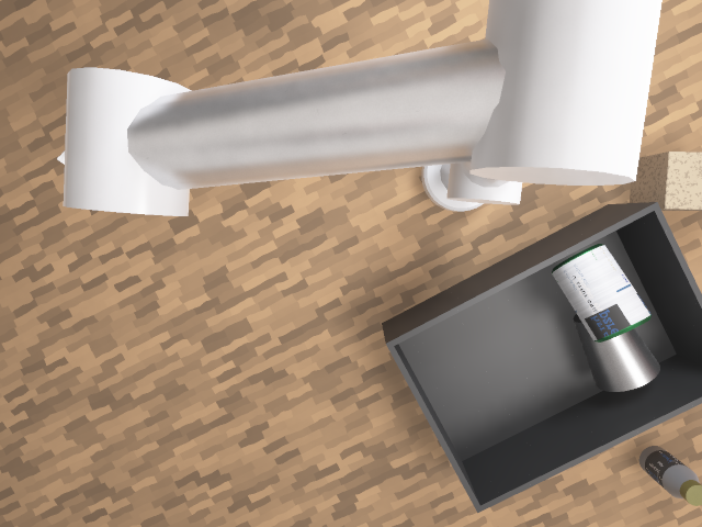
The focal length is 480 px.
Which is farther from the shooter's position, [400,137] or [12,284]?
[12,284]

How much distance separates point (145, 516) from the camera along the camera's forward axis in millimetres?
779

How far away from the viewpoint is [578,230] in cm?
66.5

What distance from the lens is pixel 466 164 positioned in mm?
472

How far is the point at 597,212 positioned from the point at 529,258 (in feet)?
0.47

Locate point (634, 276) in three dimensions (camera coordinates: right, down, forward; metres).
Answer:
(0.424, 0.019, 0.724)

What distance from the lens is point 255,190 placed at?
2.381 feet

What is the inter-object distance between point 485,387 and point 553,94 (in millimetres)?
602

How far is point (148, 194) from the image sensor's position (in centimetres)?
31.9

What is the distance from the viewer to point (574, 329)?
0.73 metres

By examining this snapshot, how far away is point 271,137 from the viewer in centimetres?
27.7

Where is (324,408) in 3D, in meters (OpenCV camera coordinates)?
(-0.042, 0.227, 0.756)

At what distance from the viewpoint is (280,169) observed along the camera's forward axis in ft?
0.96

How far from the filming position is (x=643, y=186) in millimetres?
681

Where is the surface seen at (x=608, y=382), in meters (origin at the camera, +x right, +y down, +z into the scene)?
(0.357, 0.165, 0.672)

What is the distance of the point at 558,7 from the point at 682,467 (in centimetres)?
72.7

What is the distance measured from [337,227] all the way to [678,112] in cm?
52.4

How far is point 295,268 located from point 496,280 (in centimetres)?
29.3

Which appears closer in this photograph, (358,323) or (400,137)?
(400,137)

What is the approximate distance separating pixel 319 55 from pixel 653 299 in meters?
0.61
